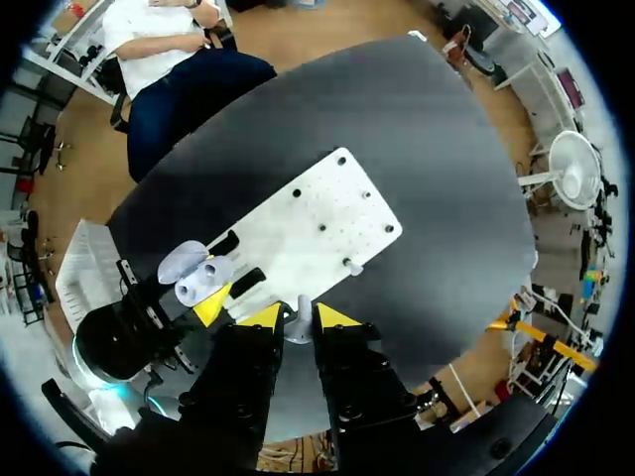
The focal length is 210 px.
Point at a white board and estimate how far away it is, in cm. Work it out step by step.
Pixel: (329, 217)
Edges: (266, 200), (329, 288)
Size in pixels = √((329 - 266)² + (288 - 200)²) = 108 px
Actual size ≈ 15.8 cm
Distance = focal length · actual size / size in pixels = 210 · 15.8 / 108 = 30.7 cm
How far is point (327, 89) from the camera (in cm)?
29.5
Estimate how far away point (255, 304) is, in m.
0.304
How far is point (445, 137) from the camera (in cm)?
29.7
